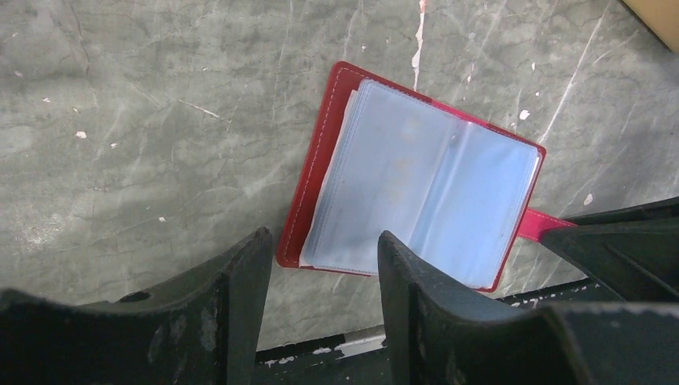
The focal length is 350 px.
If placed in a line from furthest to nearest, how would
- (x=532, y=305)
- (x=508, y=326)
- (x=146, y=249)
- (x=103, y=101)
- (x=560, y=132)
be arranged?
(x=532, y=305)
(x=560, y=132)
(x=146, y=249)
(x=103, y=101)
(x=508, y=326)

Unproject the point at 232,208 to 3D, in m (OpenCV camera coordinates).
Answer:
(-0.050, 0.007, 0.163)

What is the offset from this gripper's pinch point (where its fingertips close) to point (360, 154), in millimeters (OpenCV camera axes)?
(17, -37, 22)

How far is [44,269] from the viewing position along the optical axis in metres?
0.140

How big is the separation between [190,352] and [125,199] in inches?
4.00

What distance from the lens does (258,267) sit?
12.3 cm

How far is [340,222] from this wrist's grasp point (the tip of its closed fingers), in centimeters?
3.0

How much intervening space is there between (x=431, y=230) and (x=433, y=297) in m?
0.127

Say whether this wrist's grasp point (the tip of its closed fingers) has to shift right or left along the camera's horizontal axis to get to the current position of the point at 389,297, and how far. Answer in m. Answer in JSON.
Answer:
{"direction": "right", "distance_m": 0.023}

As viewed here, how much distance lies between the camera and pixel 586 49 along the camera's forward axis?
222mm

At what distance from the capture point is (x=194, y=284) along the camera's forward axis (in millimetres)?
85

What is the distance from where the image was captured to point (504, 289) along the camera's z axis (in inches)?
10.13

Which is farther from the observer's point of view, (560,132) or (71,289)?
(560,132)

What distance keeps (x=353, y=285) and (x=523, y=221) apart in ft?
0.423

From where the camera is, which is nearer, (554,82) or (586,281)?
(554,82)

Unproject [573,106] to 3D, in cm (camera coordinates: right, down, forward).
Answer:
(15.9, -6.0, 23.2)

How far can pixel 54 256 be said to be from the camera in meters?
0.140

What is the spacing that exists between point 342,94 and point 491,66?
95 millimetres

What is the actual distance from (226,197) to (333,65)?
79 mm

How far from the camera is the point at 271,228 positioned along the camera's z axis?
173 mm

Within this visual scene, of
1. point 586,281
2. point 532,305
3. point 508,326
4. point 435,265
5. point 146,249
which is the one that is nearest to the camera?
point 508,326

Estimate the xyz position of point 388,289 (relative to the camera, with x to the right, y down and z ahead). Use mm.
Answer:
(17, 32, 117)

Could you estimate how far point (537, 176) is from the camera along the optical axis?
0.234 metres

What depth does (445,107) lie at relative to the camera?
0.189m

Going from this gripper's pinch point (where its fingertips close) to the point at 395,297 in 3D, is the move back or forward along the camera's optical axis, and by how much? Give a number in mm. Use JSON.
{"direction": "back", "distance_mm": 46}

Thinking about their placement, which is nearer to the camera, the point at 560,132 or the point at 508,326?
the point at 508,326

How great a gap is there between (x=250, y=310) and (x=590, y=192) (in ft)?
0.899
